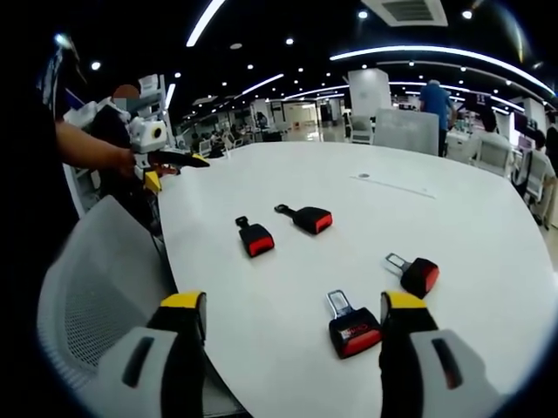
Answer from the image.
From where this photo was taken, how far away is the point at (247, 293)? Estimated at 24.0 centimeters.
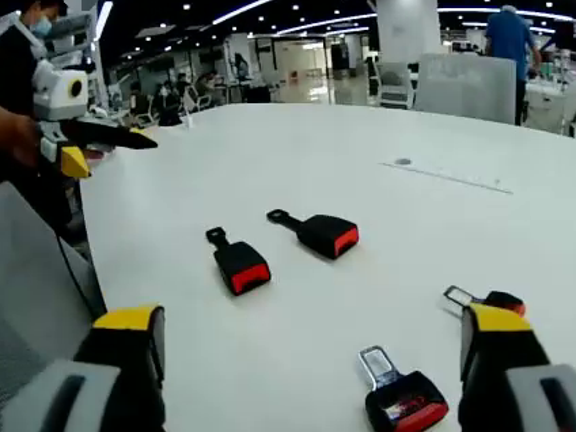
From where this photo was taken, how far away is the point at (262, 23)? Estimated at 544.0 centimeters.
